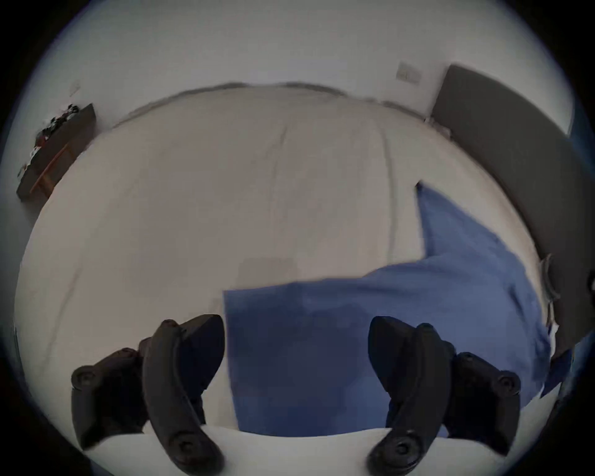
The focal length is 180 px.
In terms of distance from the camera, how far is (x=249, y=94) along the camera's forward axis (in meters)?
0.47

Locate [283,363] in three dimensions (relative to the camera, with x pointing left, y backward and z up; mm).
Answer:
(9, -95, -80)

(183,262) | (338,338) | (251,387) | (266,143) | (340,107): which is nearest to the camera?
(251,387)

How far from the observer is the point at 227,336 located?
0.331ft

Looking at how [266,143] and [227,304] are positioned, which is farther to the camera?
[266,143]

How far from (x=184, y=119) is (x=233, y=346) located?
50.0cm

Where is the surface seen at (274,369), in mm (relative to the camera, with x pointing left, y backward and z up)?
(15, -92, -84)

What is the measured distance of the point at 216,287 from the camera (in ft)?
0.39

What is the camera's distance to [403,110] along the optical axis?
69.4 cm

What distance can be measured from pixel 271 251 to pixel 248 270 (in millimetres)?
24

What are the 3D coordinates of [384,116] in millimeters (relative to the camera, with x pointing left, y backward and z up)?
(-303, -473, 431)

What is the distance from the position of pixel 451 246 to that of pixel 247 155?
298 mm

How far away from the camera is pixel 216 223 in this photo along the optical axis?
0.15 meters

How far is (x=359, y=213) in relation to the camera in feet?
0.58

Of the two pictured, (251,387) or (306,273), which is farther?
(306,273)

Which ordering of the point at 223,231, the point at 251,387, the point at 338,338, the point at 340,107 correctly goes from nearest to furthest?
the point at 251,387 < the point at 338,338 < the point at 223,231 < the point at 340,107

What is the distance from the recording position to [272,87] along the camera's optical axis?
57.0 cm

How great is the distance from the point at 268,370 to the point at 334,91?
38.59 inches

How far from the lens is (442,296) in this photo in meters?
0.13

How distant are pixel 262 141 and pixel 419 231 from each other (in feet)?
0.83

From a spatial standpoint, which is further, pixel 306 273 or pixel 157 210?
pixel 157 210

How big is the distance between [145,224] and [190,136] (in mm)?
214

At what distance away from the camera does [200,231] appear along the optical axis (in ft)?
0.48
